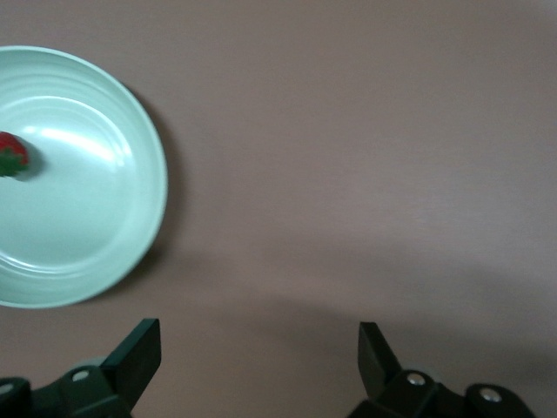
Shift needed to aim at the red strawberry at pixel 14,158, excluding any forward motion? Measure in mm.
191 millimeters to the left / 95 millimeters up
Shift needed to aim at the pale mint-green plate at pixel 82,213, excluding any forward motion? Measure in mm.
156 millimeters to the left / 51 millimeters up
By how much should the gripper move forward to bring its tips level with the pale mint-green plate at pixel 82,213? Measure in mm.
120 millimeters
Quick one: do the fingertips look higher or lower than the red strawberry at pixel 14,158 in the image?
lower
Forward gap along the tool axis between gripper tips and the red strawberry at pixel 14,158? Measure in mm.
96 millimeters
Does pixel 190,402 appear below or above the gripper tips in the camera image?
below
